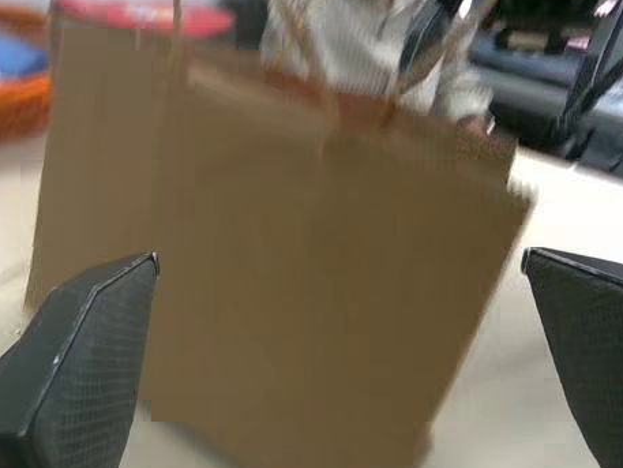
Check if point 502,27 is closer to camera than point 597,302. no
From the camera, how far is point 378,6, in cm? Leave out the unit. 92.3
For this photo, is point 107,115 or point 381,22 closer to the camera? point 107,115
